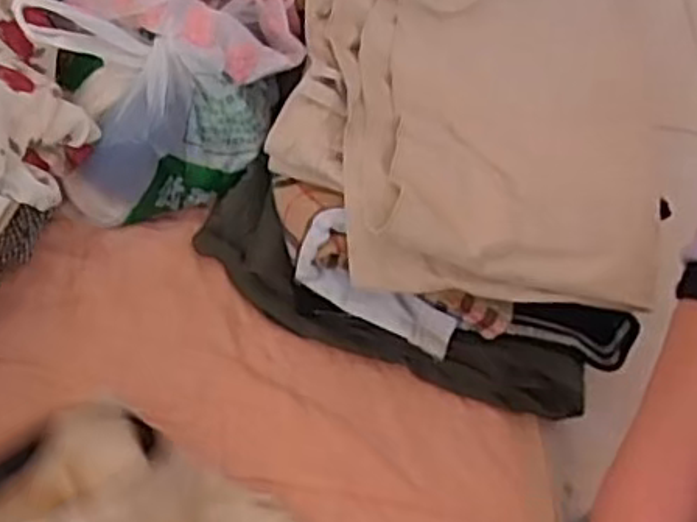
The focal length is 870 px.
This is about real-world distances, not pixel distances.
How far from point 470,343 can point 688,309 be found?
192 millimetres

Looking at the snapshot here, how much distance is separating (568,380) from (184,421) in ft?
0.82

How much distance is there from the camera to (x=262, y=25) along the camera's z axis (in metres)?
0.64

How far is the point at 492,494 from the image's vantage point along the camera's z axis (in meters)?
0.58

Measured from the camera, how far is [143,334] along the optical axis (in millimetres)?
576

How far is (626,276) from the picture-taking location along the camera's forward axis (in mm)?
560

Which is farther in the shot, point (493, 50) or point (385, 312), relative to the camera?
point (493, 50)

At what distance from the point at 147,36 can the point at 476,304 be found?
293 millimetres

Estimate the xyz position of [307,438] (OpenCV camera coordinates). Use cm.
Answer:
(-2.8, 11.2, 57.0)

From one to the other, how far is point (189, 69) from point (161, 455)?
266mm

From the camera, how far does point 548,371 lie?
60.4 cm

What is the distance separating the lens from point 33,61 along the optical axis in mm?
564

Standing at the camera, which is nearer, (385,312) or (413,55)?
(385,312)

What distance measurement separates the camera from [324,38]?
613mm

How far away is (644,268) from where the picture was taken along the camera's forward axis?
56.5cm

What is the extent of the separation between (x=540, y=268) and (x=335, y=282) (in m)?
0.12

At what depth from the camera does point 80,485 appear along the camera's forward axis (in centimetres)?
42.5

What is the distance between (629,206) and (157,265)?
316 mm

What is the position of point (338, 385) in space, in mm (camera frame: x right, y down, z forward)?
(-9, 82, 597)

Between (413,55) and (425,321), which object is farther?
(413,55)

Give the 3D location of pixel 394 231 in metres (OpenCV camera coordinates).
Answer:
(0.025, -0.018, 0.516)
